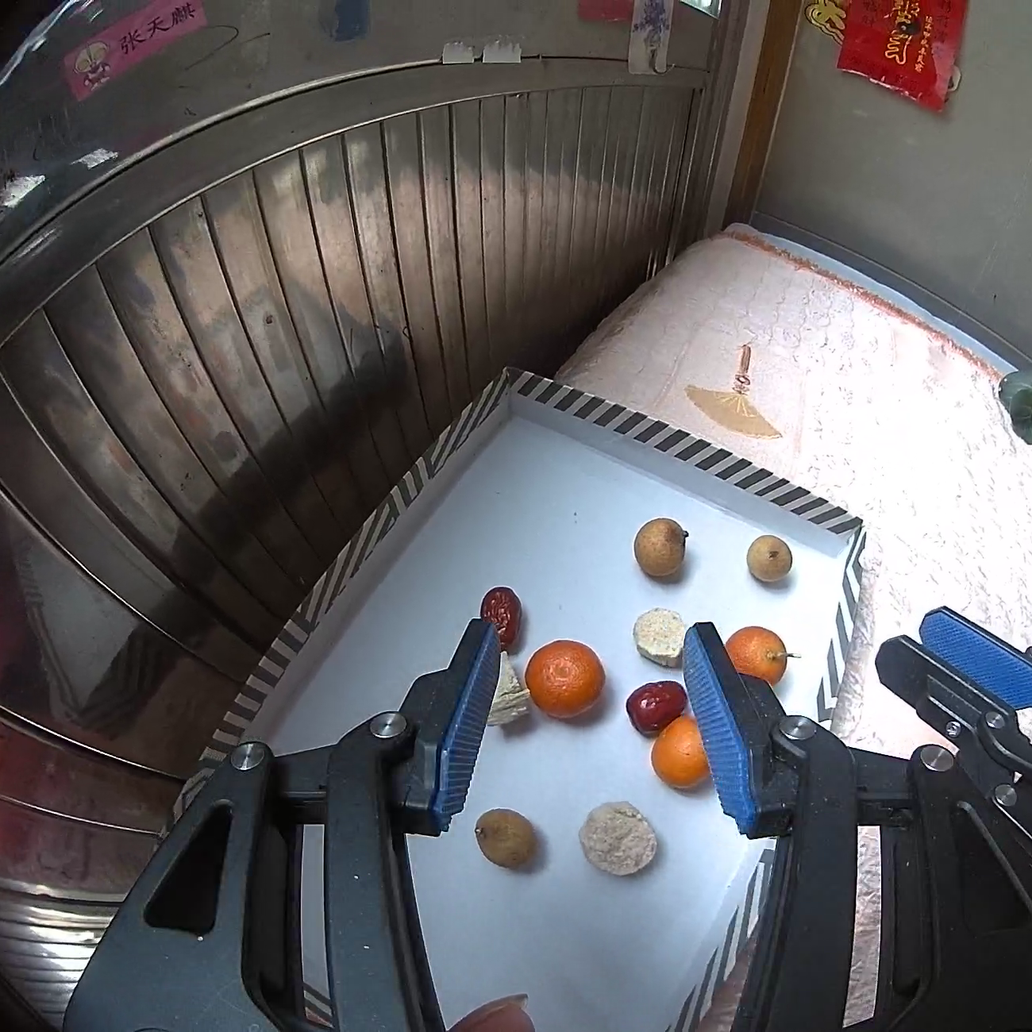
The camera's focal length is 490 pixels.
[request] In the real world, how wide is the orange at (562,675) (centimetres)? Answer in JSON.
[reply] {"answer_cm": 3.2}
[request] Out of the orange at (562,675) and the white tray, which is closer in? Answer in JSON.
[reply] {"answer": "orange"}
